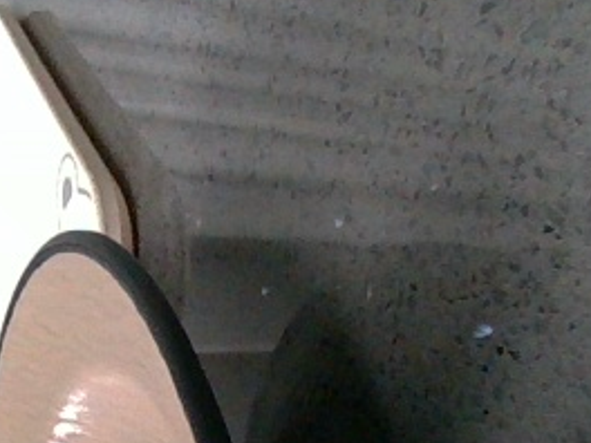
Query: When you look at this photo, can you tell me which of the two, pixel column 455, row 48 or pixel column 7, row 410, is positioned farther away from the camera that took it?
Result: Pixel column 7, row 410.
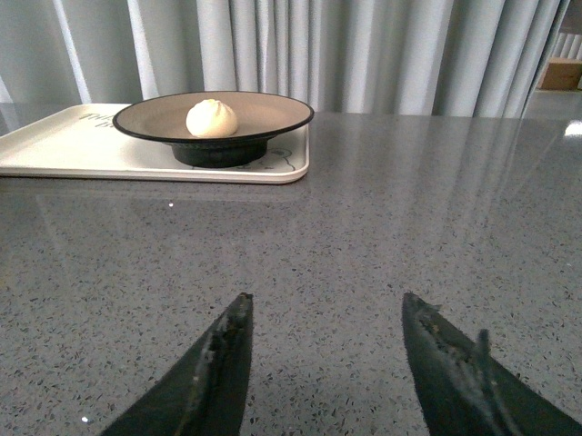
Query: When you look at this photo, can you tell me which of the two, pixel column 425, row 177 or pixel column 366, row 338, is positioned farther away from the camera that took it?
Result: Pixel column 425, row 177.
